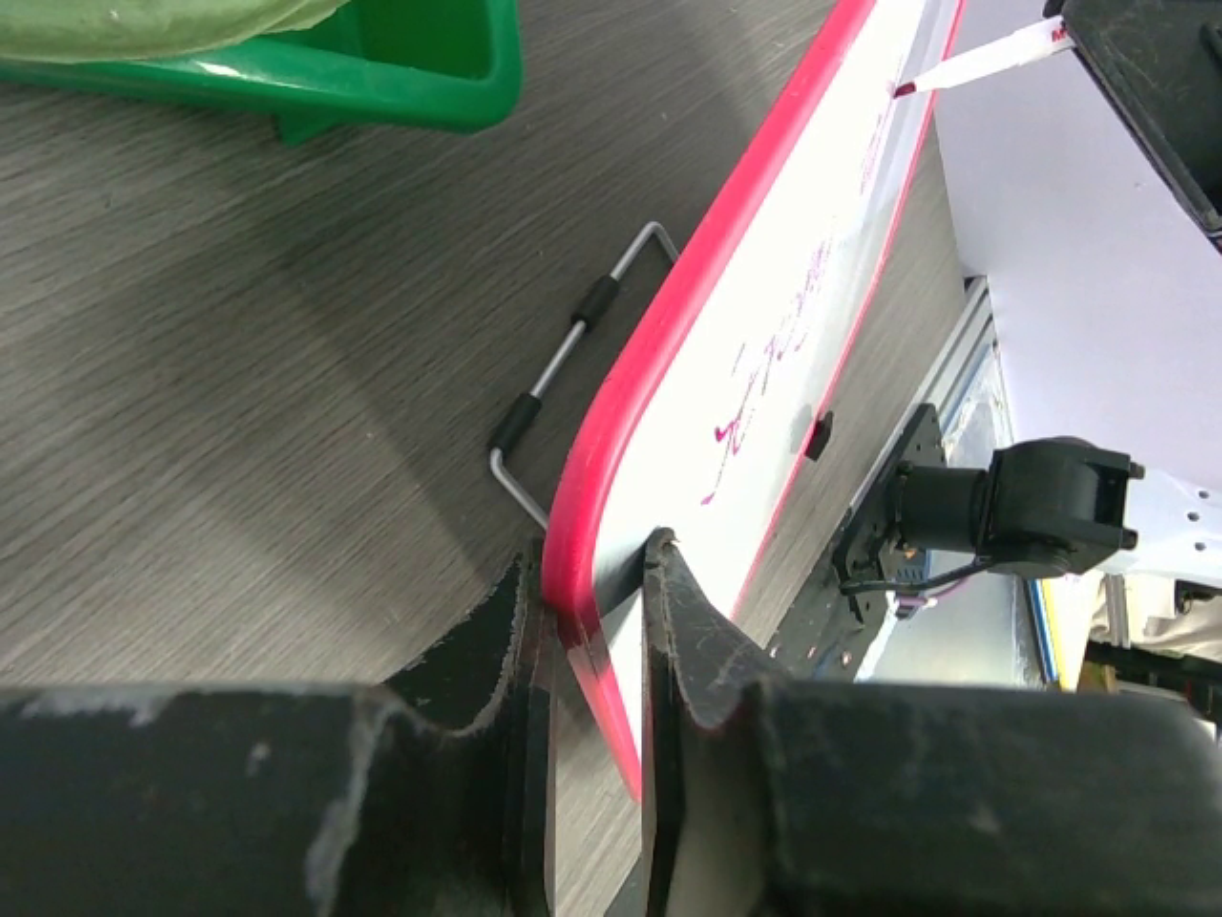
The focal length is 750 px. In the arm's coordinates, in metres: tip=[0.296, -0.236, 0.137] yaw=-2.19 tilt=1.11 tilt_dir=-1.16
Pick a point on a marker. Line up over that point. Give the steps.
Marker: pixel (1041, 39)
Going straight down, the gripper lands at: (312, 521)
Offset right in the image ≈ 0.139 m
Offset up in the image ≈ 0.142 m
Image right, in the arm's axes = (cos(yaw), sin(yaw)) = (cos(-2.19), sin(-2.19)) = (-0.580, -0.814)
Image up, in the arm's axes = (-sin(yaw), cos(yaw)) = (0.814, -0.580)
Move = offset right × image right + offset up × image up = 0.139 × (-0.580, -0.814) + 0.142 × (0.814, -0.580) = (0.035, -0.196) m
New position = tip + move = (0.296, -0.236) + (0.035, -0.196) = (0.331, -0.432) m
Distance to move = √(0.035² + (-0.196)²) = 0.199 m
Lined up before the move (within 0.02 m)? 0.199 ≥ 0.02, so no
